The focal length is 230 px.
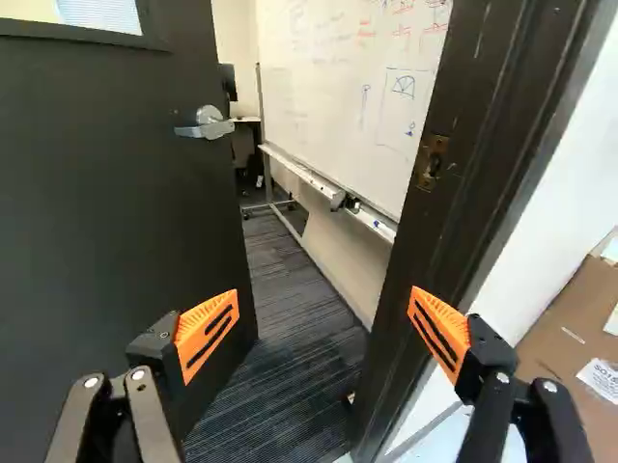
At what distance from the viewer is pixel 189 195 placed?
0.575 m

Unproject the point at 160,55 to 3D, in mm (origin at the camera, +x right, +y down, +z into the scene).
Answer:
(-292, -350, 426)

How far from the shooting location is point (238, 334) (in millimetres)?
977

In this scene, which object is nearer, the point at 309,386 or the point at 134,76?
the point at 134,76

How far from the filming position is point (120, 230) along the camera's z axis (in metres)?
0.459

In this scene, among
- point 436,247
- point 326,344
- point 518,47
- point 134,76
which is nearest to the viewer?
point 518,47

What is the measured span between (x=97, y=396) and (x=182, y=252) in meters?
0.578

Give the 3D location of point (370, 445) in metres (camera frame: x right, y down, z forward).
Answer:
(0.152, 0.576, 0.646)

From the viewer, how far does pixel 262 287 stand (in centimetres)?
149.9

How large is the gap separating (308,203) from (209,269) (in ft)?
5.068

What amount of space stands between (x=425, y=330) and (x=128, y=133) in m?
0.558

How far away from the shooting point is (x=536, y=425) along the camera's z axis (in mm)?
96

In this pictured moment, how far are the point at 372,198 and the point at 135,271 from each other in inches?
29.39

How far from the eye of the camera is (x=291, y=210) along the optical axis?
246.9 centimetres

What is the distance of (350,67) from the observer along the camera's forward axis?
0.800 metres

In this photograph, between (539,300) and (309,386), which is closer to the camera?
(539,300)

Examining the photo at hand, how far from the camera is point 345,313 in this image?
1.329 metres

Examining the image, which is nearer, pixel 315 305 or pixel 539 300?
pixel 539 300

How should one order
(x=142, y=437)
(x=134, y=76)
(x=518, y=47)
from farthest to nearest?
(x=134, y=76), (x=518, y=47), (x=142, y=437)

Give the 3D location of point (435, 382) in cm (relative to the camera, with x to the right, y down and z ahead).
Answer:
(26.9, 31.7, 51.6)

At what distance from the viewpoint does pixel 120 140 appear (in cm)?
41.2

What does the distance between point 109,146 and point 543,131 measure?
0.603 meters

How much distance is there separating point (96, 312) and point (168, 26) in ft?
1.864
